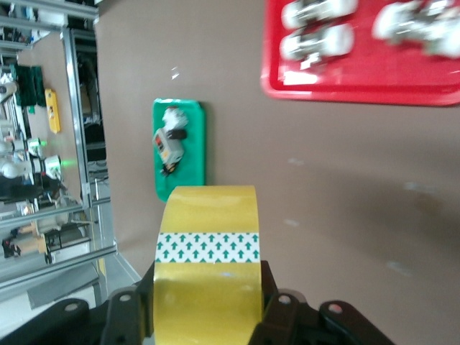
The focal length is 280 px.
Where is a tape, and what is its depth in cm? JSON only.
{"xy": [208, 280], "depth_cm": 12.6}
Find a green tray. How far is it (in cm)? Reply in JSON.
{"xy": [190, 172], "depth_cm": 81.3}
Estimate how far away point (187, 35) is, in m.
0.727
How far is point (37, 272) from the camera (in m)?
1.299
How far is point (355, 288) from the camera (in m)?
0.481
